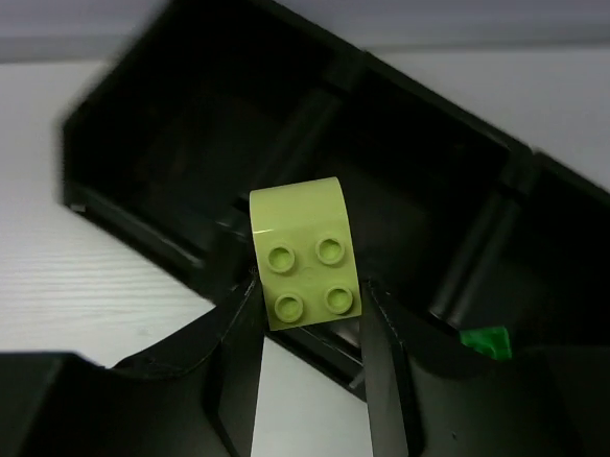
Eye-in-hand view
Input: how far away is the lime brick at <301, 254> from the camera in this shot
A. 13.1 centimetres
B. 26.0 centimetres
Output: A
Input: Along the optical axis, what's the offset from the spot at <306, 315> to the spot at <292, 26>?
A. 1.8 centimetres
B. 3.4 centimetres
C. 12.5 centimetres
D. 6.6 centimetres
Output: C
Input: Under 70 centimetres from the camera, the spot at <0, 116>?
A. No
B. Yes
Output: B
Input: How far from the camera would you say the spot at <51, 20> is?
A. 16.5 centimetres
B. 34.4 centimetres
Output: B
Input: Please identify which of the spot at <553, 143> and the spot at <603, 200> is nearest the camera.
A. the spot at <603, 200>
B. the spot at <553, 143>
Output: A
Input: What's the range from the camera to the spot at <267, 399>?
A. 27.6 centimetres
B. 38.9 centimetres
Output: A
Input: In three-dimensional space, how far apart are the spot at <267, 399> and the lime brick at <301, 254>?
A. 18.2 centimetres
B. 64.7 centimetres
C. 122.0 centimetres
D. 34.3 centimetres
Output: A
Input: I want to know how far the spot at <603, 200> is from the spot at <0, 116>.
A. 10.5 centimetres
B. 5.2 centimetres
C. 42.4 centimetres
D. 21.1 centimetres
Output: C
